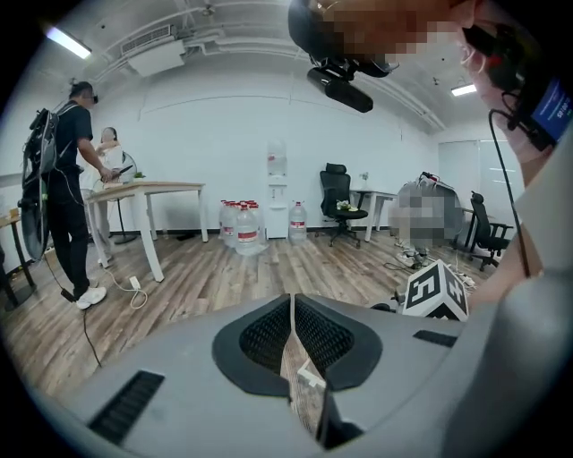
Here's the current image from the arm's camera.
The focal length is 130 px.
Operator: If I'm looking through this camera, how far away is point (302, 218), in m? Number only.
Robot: 1.86
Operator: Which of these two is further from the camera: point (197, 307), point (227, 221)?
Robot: point (227, 221)
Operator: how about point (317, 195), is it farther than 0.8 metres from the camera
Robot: yes
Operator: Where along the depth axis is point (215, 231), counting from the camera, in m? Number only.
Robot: 1.91
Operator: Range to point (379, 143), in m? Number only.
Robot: 2.05
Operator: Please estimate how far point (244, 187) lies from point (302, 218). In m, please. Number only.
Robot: 0.92
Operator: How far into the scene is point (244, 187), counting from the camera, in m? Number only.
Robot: 1.83
